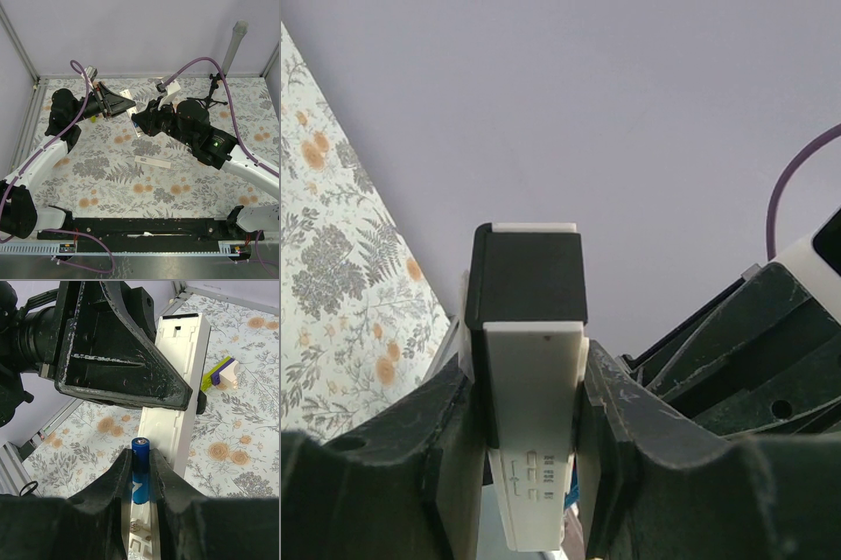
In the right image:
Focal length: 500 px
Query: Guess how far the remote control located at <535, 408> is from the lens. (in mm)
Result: 113
